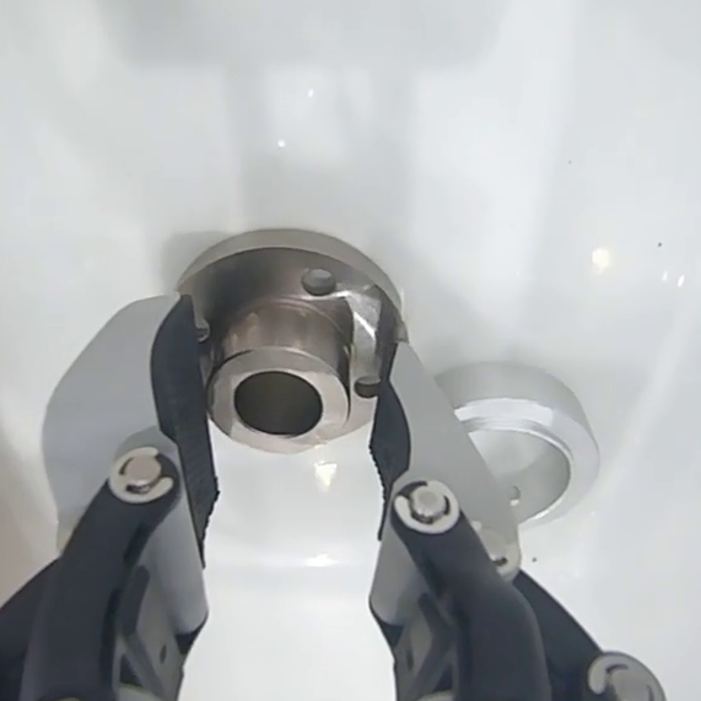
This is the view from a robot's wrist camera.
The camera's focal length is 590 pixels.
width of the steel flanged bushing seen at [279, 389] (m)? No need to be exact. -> 0.04
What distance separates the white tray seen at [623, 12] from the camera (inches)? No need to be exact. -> 4
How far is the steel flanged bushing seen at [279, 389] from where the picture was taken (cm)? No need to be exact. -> 12
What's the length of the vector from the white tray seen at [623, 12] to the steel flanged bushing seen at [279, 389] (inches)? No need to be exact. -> 4
